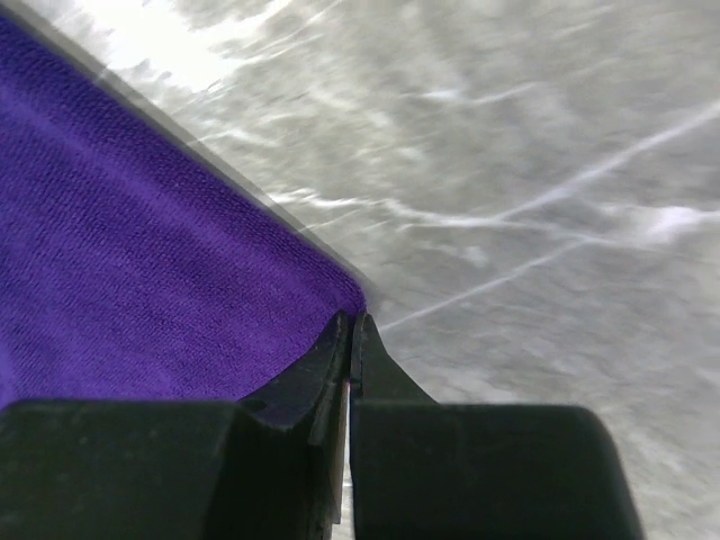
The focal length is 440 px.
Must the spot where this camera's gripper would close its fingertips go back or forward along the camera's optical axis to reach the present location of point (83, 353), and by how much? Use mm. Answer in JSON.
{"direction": "forward", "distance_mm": 21}

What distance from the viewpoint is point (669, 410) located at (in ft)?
0.566

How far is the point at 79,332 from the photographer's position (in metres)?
0.163

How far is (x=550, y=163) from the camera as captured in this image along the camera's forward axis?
12.0 centimetres

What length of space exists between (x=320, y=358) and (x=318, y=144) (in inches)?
2.25

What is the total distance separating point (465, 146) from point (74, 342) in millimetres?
158

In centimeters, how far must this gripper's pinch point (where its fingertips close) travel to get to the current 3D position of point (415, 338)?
2.4

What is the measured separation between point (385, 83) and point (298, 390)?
0.076 metres

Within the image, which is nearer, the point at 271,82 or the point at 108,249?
the point at 271,82

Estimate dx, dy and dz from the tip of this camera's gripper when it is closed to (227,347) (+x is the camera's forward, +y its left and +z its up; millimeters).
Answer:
(12, 46, -10)

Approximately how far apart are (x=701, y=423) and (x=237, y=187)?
0.198 metres

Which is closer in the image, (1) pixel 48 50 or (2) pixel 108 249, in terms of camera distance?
(1) pixel 48 50

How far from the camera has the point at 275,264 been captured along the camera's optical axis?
0.139m

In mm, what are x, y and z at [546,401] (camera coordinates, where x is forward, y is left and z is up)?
(172, -69, -52)

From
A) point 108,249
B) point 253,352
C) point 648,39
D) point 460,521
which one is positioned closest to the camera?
point 460,521

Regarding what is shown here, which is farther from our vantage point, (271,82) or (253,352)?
(253,352)

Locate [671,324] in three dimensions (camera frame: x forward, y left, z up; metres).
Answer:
(0.149, -0.103, -0.019)

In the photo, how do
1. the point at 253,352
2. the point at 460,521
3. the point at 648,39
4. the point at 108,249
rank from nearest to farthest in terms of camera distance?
the point at 460,521
the point at 648,39
the point at 108,249
the point at 253,352

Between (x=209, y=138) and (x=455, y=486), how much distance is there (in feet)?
0.373

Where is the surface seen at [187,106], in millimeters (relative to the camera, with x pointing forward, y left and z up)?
(115, 47, 42)

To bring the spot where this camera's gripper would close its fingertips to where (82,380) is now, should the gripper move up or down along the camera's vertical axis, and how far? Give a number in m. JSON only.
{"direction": "down", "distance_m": 0.028}

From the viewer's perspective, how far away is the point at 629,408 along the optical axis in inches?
6.81

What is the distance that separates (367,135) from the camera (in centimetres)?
11.8

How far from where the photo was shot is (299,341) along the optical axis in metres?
0.157

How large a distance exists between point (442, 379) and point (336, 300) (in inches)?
2.14

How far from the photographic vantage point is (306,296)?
145 mm

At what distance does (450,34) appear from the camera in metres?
0.104
